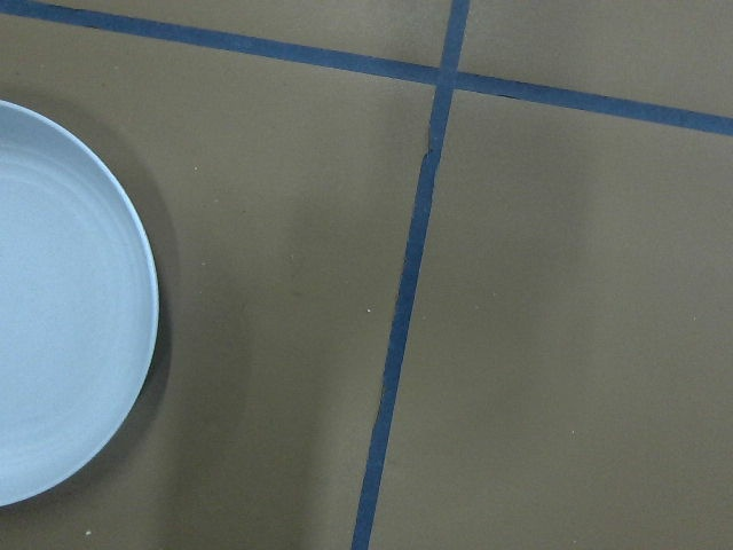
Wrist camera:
| point column 328, row 111 depth value | 12 in |
| estimated 3D distance, point column 328, row 111 to point column 278, row 528 | 10 in |
| real distance point column 709, row 423 to point column 472, row 387 | 5 in |
| camera depth of point column 472, row 387 | 12 in |
| spatial distance point column 709, row 179 to point column 410, row 533 | 11 in |
| point column 410, row 533 depth value | 12 in |
| point column 278, row 528 depth value | 12 in |
